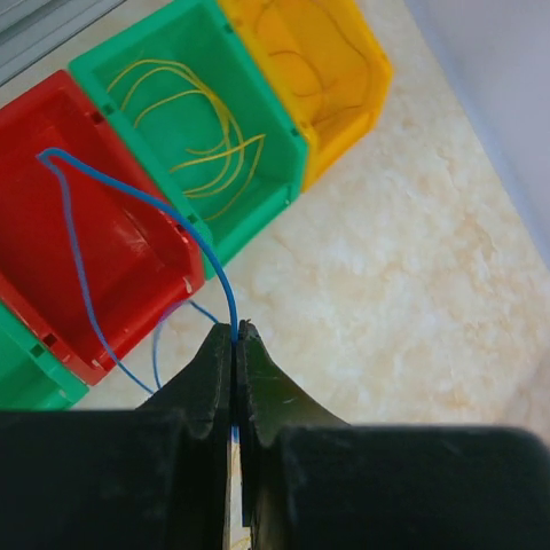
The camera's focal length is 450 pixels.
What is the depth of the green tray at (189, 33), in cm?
34.7
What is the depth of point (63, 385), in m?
0.298
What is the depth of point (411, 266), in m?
0.516
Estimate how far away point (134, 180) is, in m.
0.299
